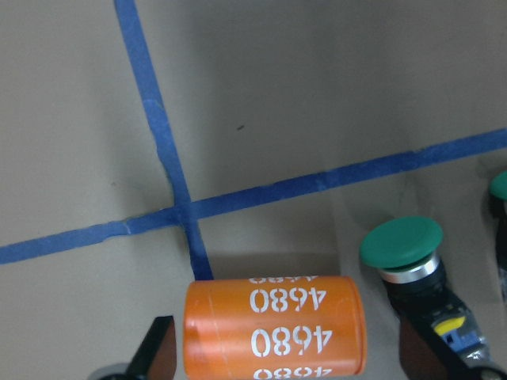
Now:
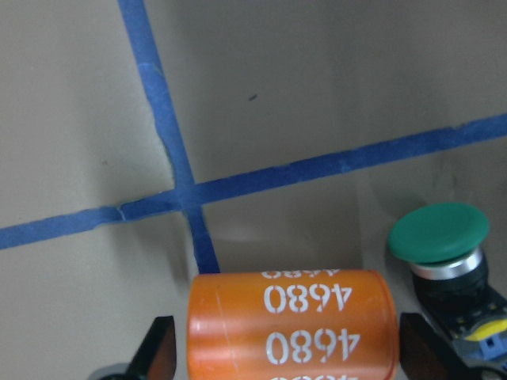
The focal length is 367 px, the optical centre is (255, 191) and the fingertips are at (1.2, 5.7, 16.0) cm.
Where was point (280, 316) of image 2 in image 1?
[264, 315]
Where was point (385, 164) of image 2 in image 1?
[356, 183]
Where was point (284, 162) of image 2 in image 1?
[269, 182]
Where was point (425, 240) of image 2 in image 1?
[389, 248]
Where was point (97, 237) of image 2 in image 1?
[105, 249]
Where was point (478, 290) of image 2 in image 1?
[436, 292]
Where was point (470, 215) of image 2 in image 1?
[427, 226]
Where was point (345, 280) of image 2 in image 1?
[321, 284]
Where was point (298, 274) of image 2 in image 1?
[280, 279]
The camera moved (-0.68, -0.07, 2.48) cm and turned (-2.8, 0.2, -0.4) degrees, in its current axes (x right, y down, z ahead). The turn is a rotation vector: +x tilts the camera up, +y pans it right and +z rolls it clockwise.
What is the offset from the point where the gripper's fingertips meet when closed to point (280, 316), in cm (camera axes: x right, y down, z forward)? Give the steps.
In image 1: (264, 315)
Lens distortion: small
With the camera's turn undone = (264, 315) rotated by (2.8, -0.2, 0.4) degrees = (262, 295)
Parallax in y = 295 − 316 = -21 px
Pixels from centre = 295 − 191 = 104 px
Depth = (focal length × move down − pixels from centre × move ahead) / parallax = (367 × (-0.07) − 104 × 2.48) / (-21) = (-25.69 − 257.92) / (-21) = -283.61 / (-21) = 13.5 cm
Right of the camera = (x − centre x) × depth / focal length = (280 − 255) × 13.5 / 367 = 0.9 cm
Down from the camera = (y − centre y) × depth / focal length = (316 − 191) × 13.5 / 367 = 4.6 cm
From the fingertips = (right, down, depth) − fingertips = (0.9, 4.6, 13.5) − (1.2, 5.7, 16.0) = (-0.3, -1.1, -2.5) cm
Would the fingertips close on that exact spot? maybe
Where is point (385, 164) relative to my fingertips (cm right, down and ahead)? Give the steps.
In image 1: (356, 183)
Lens distortion: small
With the camera's turn undone = (356, 183) rotated by (2.8, -0.2, 0.4) degrees = (355, 166)
Parallax in x = 355 − 385 = -30 px
Pixels from centre = 355 − 255 = 100 px
Depth = (focal length × move right − pixels from centre × move ahead) / parallax = (367 × (-0.68) − 100 × 2.48) / (-30) = (-249.56 − 248) / (-30) = -497.56 / (-30) = 16.6 cm
Right of the camera = (x − centre x) × depth / focal length = (385 − 255) × 16.6 / 367 = 5.9 cm
Down from the camera = (y − centre y) × depth / focal length = (164 − 191) × 16.6 / 367 = -1.2 cm
From the fingertips = (right, down, depth) − fingertips = (5.9, -1.2, 16.6) − (1.2, 5.7, 16.0) = (4.7, -6.9, 0.6) cm
Would the fingertips close on that exact spot? no
